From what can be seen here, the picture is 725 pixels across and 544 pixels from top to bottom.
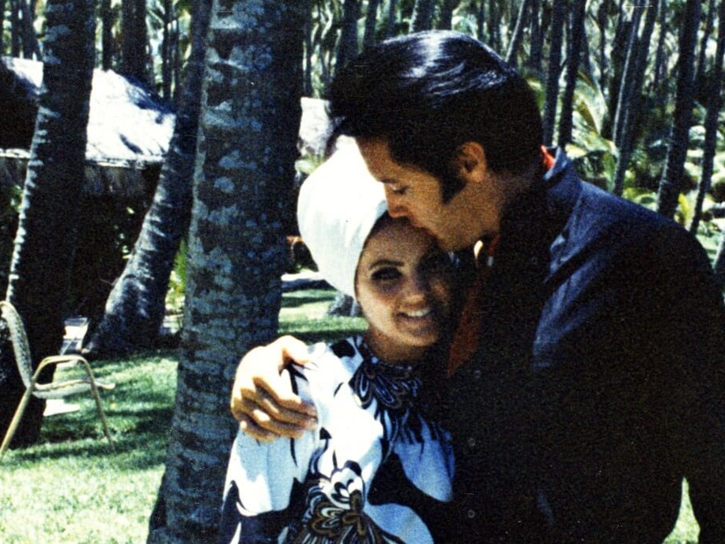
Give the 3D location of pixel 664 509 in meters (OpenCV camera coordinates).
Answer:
(0.49, 0.38, 1.93)

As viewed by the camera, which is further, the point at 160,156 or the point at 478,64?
the point at 160,156

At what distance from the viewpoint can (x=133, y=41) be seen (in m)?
33.0

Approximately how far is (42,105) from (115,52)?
4922cm

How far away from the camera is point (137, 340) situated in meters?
15.3

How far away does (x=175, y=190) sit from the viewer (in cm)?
1363

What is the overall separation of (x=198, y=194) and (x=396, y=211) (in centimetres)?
170

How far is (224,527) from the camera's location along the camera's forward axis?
2.05 meters

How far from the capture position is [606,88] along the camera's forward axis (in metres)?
47.4

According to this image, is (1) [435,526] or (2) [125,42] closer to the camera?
(1) [435,526]

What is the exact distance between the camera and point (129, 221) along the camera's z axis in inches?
832

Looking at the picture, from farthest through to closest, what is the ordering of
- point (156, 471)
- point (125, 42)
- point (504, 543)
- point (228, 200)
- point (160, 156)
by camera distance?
point (125, 42) > point (160, 156) > point (156, 471) > point (228, 200) > point (504, 543)

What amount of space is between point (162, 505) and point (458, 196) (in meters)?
2.10

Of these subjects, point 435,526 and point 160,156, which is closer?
point 435,526

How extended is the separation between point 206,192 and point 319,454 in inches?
67.1

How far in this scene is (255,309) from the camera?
12.0 ft

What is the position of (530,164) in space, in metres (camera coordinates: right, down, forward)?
(0.28, -0.18, 2.02)

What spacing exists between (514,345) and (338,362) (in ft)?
1.18

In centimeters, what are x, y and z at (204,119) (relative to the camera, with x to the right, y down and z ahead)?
(-48, -46, 357)

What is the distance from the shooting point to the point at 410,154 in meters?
1.92

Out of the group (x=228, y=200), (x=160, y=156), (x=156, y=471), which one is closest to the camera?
(x=228, y=200)

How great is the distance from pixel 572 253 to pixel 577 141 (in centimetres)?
2481

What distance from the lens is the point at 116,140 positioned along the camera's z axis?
23.6 metres
